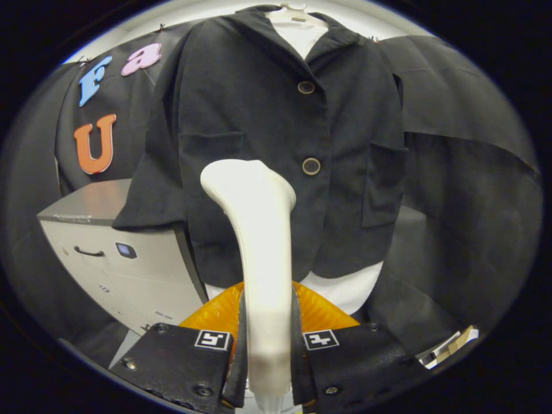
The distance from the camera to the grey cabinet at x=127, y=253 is 9.9 inches.
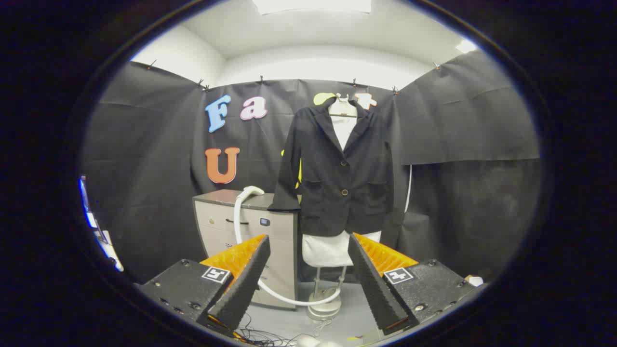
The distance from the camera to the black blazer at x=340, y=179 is 23.1 inches.
